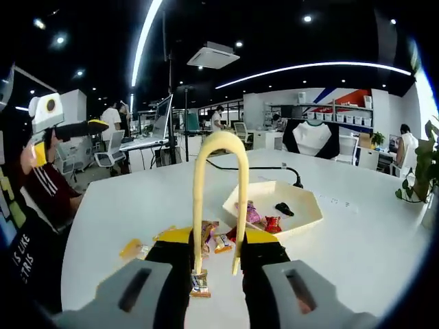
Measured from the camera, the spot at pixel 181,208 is 0.315 metres away.
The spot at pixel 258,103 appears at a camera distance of 5.447 metres.
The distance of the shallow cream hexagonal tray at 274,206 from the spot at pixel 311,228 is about 0.106 metres.
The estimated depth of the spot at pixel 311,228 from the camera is 0.212 metres.
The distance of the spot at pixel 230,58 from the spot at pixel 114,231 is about 3.398 metres.
